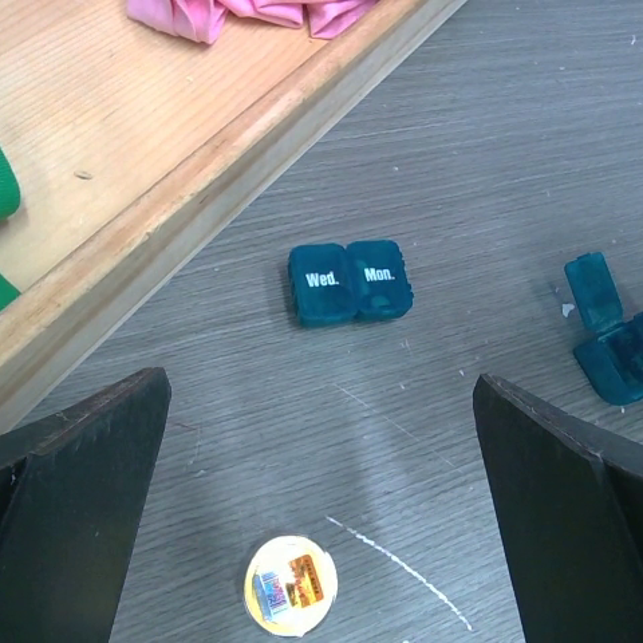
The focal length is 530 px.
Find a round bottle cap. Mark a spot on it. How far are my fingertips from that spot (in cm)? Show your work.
Where the fingertips would meet: pixel (319, 383), depth ≈ 14.9 cm
Round bottle cap: pixel (292, 582), depth ≈ 20.8 cm
Ahead = object depth - fingertip depth = 20.8 - 14.9 = 5.9 cm
Right of the fingertips ≈ -1.2 cm
Down from the fingertips ≈ 8.6 cm
Straight-line distance = √(ahead² + right² + down²) = √(5.9² + (-1.2)² + 8.6²) = 10.5 cm
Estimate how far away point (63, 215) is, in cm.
25.9
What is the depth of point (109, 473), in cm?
10.9
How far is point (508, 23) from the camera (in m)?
0.397
